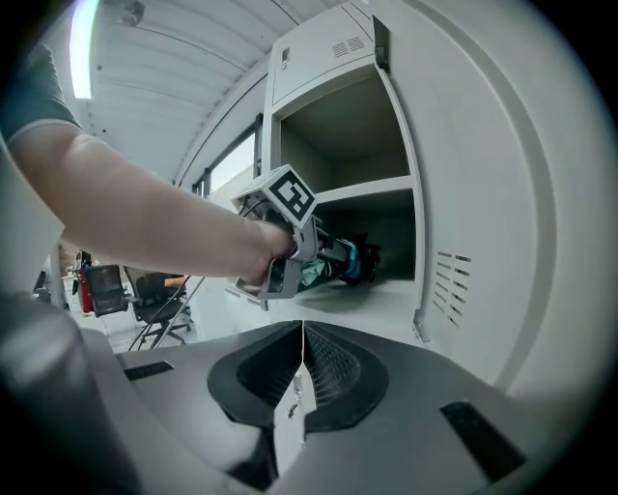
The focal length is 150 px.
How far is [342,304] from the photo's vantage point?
10.20 inches

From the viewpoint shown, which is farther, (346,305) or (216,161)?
(216,161)

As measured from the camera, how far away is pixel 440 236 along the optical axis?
0.120 meters

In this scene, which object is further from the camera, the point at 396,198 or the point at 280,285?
the point at 396,198

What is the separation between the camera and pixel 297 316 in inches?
10.19

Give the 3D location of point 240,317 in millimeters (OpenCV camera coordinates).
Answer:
(-675, 705, 1321)

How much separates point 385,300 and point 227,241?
0.927ft

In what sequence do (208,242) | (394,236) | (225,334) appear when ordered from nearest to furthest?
(208,242)
(394,236)
(225,334)

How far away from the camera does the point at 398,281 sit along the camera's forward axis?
13.84 inches

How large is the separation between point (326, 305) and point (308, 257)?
0.431ft

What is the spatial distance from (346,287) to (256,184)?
1.000 feet

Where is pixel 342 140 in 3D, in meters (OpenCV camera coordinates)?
(0.110, -0.341, 0.398)

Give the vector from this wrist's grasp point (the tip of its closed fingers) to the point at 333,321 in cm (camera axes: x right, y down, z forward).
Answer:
(4.8, 6.5, 11.1)

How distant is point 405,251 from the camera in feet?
1.572

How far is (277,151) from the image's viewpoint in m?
0.285

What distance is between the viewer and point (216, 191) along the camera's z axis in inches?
82.58

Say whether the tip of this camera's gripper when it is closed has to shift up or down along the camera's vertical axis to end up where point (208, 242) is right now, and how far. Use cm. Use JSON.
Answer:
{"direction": "up", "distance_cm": 5.8}

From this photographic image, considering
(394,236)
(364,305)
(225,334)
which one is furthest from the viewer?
(225,334)

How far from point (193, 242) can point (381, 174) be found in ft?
2.014

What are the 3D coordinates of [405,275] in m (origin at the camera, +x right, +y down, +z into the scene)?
(0.305, 0.085, 0.404)

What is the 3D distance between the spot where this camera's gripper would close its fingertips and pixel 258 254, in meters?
0.079

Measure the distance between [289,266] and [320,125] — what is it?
1.242ft

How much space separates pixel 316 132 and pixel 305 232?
1.182 ft

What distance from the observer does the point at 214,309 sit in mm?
1080

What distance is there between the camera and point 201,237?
0.353 feet

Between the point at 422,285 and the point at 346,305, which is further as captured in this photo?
the point at 346,305

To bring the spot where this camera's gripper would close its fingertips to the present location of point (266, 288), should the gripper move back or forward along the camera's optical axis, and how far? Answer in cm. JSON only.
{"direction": "forward", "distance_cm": 5.1}
